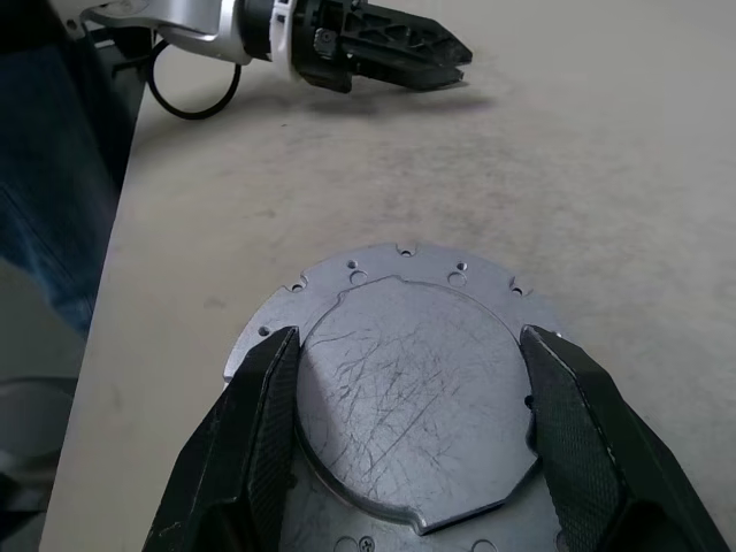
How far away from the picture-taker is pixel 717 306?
0.428 ft

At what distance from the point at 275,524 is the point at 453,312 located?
0.200ft

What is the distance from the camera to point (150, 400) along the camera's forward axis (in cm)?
13.4

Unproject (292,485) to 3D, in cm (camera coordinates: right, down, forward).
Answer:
(-1.3, 4.1, 8.8)

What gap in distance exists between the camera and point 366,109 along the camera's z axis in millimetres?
253

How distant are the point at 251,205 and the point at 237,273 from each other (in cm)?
4.4

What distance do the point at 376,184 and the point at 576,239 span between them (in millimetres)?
85

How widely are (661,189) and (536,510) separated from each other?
0.142 metres

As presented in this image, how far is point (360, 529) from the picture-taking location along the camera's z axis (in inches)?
3.20

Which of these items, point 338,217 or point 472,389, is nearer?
point 472,389

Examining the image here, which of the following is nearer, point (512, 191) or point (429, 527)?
point (429, 527)

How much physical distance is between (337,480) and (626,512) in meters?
0.048

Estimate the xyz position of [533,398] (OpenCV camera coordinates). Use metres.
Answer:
(0.037, 0.026, 0.097)

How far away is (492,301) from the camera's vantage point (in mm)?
114

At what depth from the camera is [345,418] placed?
9.4 centimetres

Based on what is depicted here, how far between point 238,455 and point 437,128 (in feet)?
0.646

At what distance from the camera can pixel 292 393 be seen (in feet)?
0.315

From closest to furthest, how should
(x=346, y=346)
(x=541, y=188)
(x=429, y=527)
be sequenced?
(x=429, y=527), (x=346, y=346), (x=541, y=188)

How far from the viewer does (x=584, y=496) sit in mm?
71

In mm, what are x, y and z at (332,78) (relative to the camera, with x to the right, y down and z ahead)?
(-15, -105, 239)

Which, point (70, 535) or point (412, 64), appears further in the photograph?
point (412, 64)

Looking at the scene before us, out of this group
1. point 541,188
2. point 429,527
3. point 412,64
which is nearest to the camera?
point 429,527

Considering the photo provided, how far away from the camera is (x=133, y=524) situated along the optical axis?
0.109 m
